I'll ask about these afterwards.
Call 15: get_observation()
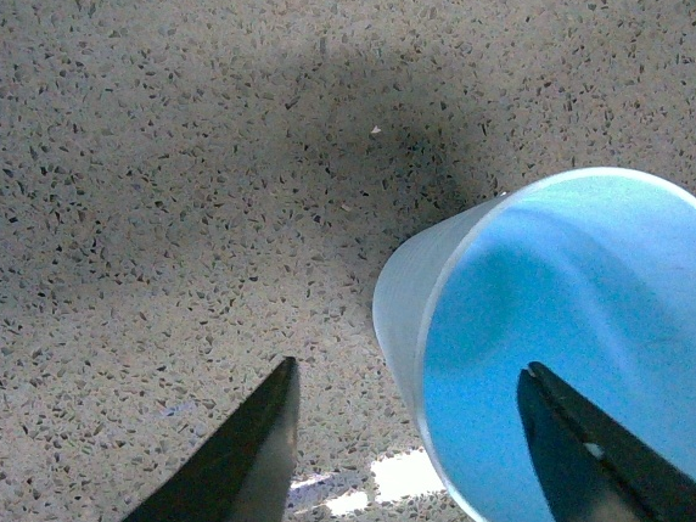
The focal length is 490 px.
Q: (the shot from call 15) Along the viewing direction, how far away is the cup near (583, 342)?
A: The cup near (583, 342) appears at a camera distance of 13.9cm.
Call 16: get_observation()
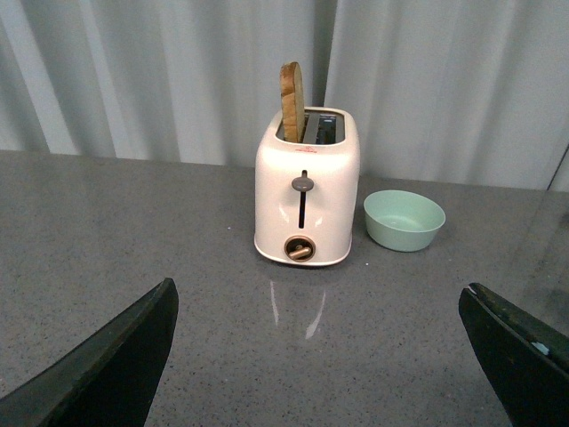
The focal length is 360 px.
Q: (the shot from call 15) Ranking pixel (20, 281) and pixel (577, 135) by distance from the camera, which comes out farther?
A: Between pixel (20, 281) and pixel (577, 135), the greater distance from the camera belongs to pixel (577, 135).
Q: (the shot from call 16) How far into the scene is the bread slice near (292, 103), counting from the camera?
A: In camera coordinates, the bread slice near (292, 103) has a depth of 44.3cm.
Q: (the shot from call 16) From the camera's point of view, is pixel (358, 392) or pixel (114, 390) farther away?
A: Of the pair pixel (114, 390) and pixel (358, 392), the one farther out is pixel (358, 392).
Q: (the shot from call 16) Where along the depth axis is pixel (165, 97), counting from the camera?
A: Pixel (165, 97) appears at a camera distance of 72.0cm.
